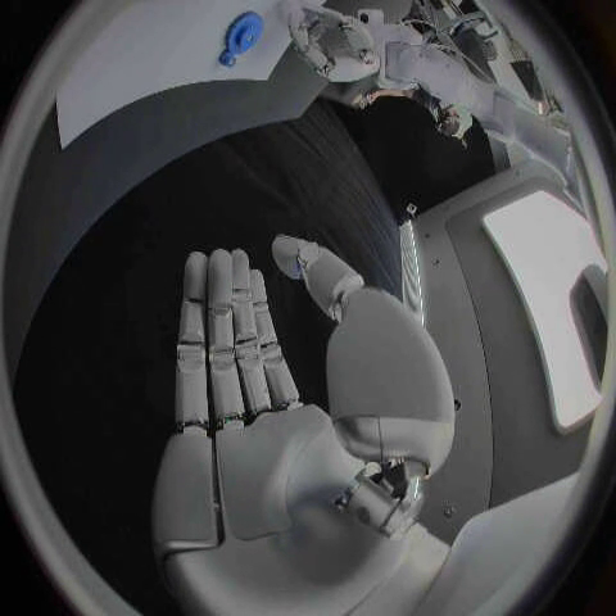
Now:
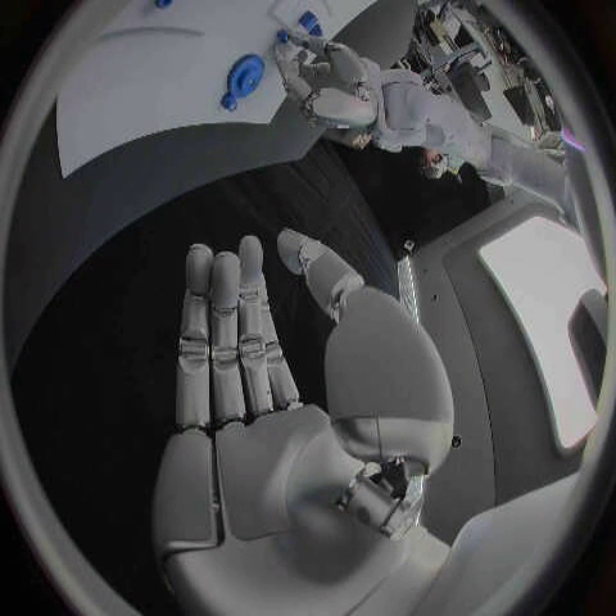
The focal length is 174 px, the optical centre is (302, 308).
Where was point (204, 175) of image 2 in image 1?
[202, 135]
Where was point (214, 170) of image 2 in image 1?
[212, 130]
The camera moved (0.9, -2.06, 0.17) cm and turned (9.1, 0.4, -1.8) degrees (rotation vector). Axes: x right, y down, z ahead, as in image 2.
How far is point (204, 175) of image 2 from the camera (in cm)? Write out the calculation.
In image 1: (202, 135)
Lens distortion: too large to triangulate
Estimated depth ≈ 29.0 cm
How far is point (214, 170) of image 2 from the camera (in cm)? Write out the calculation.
In image 1: (212, 130)
Lens distortion: too large to triangulate
Estimated depth ≈ 30.7 cm
